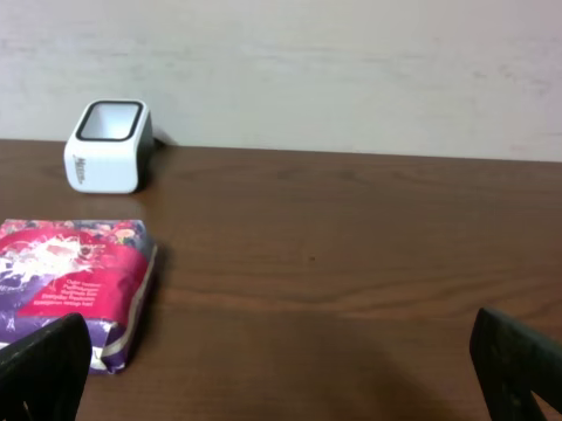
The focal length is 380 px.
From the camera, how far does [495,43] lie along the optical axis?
1.747 ft

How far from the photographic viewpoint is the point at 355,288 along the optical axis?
35.0 centimetres

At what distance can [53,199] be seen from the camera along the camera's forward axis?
462mm

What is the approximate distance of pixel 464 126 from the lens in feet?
1.952

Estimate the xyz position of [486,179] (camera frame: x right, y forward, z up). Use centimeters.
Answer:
(29.9, 55.5, 4.5)

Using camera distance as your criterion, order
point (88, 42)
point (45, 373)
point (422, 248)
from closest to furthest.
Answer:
point (45, 373)
point (422, 248)
point (88, 42)

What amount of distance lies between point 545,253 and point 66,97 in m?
0.669

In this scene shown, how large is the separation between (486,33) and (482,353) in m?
0.567

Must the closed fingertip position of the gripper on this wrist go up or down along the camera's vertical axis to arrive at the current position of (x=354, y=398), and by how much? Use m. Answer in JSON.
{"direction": "down", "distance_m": 0.093}

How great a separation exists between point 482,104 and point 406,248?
31.5cm

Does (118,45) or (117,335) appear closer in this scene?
(117,335)

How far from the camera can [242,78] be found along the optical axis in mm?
555

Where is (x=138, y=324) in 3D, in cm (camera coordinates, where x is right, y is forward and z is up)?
(-11.4, 30.2, -9.2)

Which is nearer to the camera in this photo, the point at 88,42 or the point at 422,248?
the point at 422,248

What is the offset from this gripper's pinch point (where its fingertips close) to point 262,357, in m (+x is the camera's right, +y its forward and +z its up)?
(-0.012, 0.187, -0.075)

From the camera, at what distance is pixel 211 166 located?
557 mm

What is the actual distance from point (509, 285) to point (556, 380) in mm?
338

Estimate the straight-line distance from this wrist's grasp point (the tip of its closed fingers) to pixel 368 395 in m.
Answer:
0.198

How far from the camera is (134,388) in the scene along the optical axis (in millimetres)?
256

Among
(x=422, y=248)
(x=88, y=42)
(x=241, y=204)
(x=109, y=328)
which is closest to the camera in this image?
(x=109, y=328)

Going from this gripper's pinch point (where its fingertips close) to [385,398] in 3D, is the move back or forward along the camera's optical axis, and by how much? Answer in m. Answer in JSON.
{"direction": "forward", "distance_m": 0.163}

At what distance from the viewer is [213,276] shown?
0.356 meters

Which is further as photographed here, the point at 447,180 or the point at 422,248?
the point at 447,180

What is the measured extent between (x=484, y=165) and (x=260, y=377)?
507 millimetres

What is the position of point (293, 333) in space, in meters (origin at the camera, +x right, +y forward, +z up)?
(0.010, 0.302, -0.098)

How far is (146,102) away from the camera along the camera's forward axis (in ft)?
1.882

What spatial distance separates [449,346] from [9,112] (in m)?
0.678
